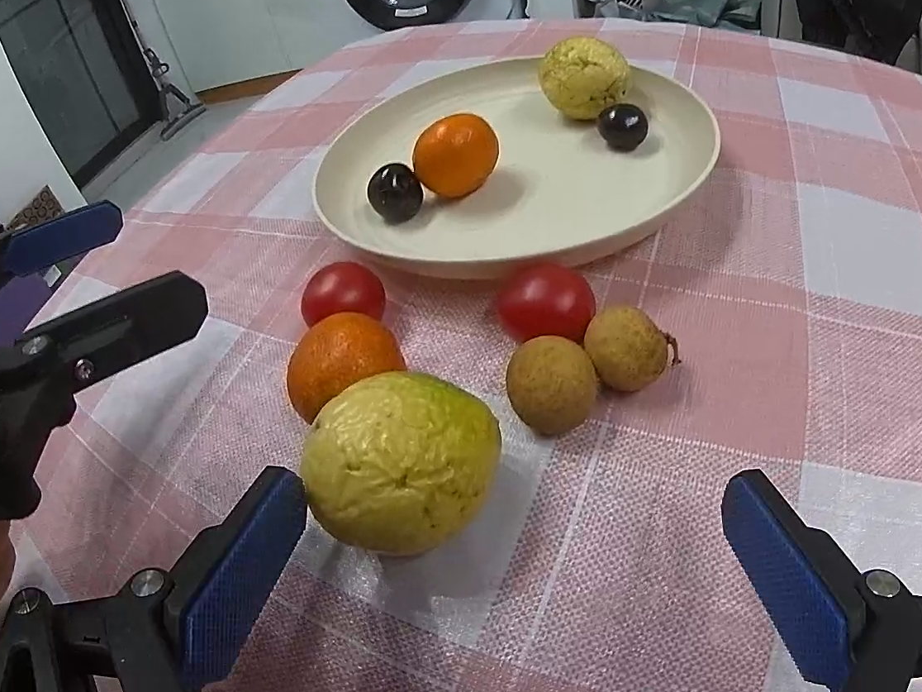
1. How wide does the hand have to open to take the dark plum?
Best guess: 27 millimetres.
2. The dark plum is how far from the camera?
About 236 millimetres.
3. Who is nearer to the camera, the orange or the pink-checked counter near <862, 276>?
Should be the orange.
4. Which object lies further away from the lens, the yellow guava near <585, 79> or the loose yellow-green guava near <399, 462>?
I'd go with the yellow guava.
